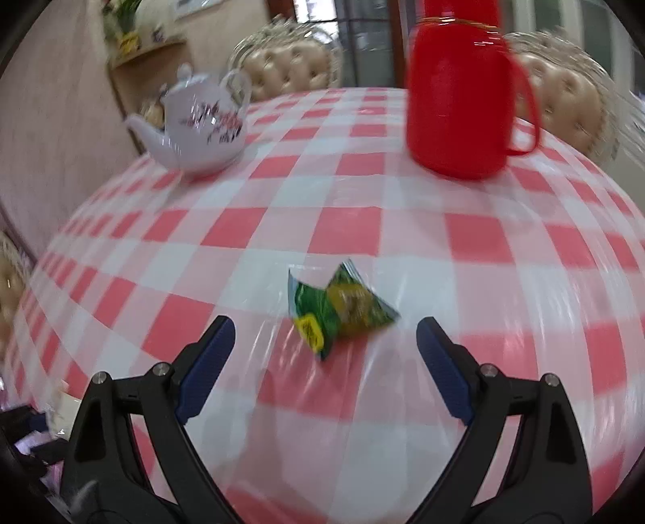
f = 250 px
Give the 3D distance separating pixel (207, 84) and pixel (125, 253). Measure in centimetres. 23.9
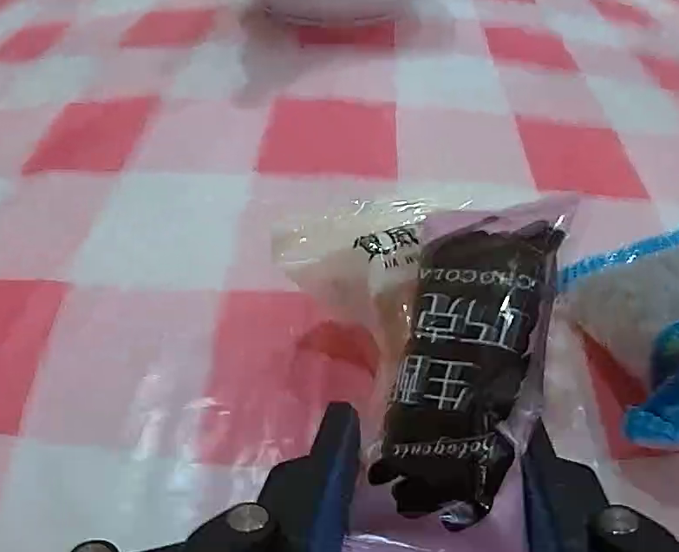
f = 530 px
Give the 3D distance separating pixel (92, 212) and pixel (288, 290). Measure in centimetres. 8.6
